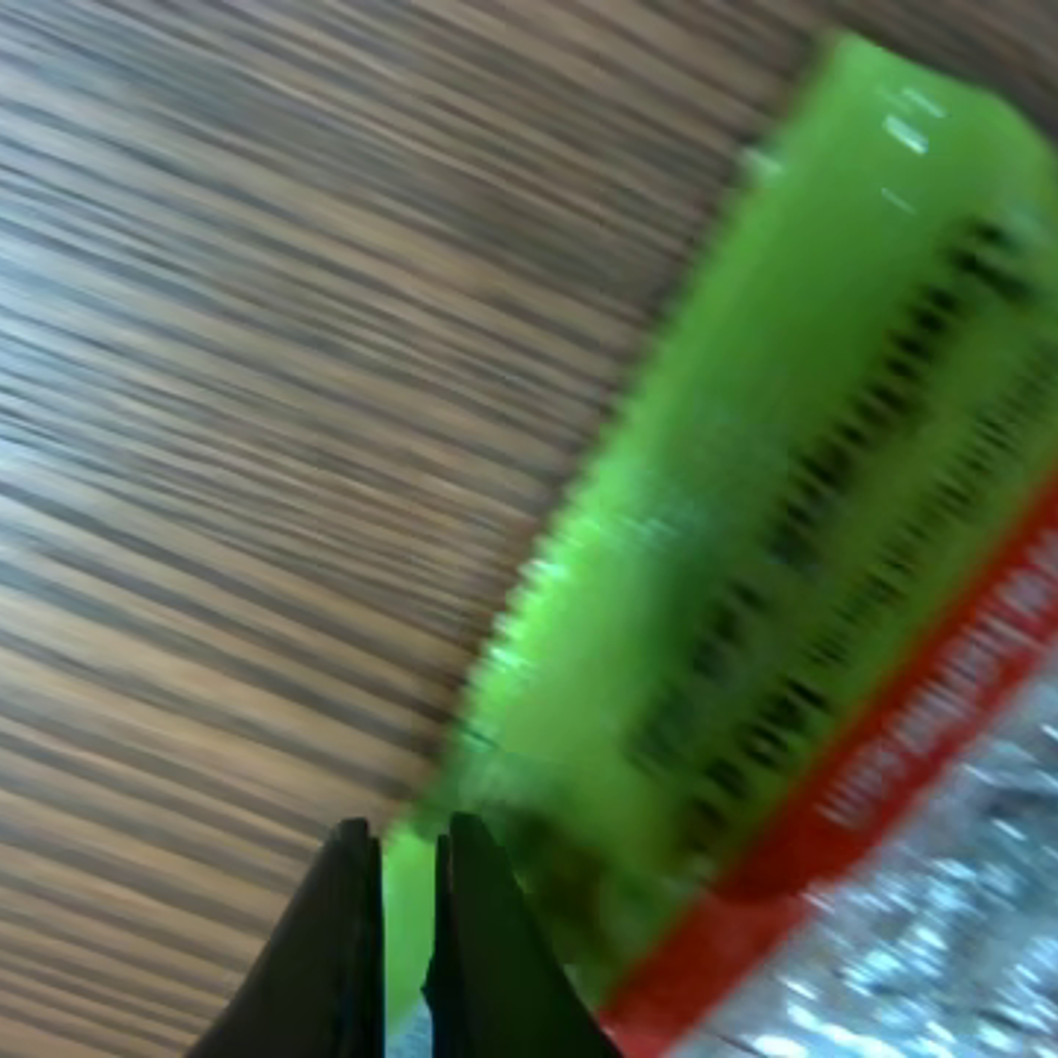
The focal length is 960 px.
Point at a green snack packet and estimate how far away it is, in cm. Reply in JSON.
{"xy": [924, 362], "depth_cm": 7.2}
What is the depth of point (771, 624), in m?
0.079
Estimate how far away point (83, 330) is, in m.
0.083
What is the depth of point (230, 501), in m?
0.091
